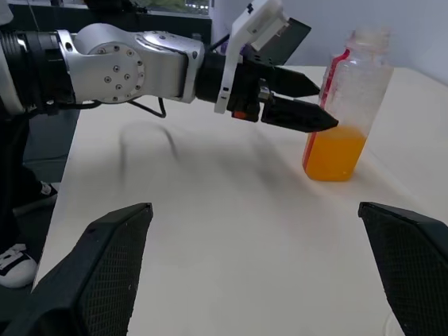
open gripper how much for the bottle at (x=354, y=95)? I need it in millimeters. Close to 60 mm.
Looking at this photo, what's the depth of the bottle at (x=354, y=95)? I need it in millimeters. It's roughly 292 mm from the lens.
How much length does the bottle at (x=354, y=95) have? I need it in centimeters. Roughly 15.6 cm at its longest.
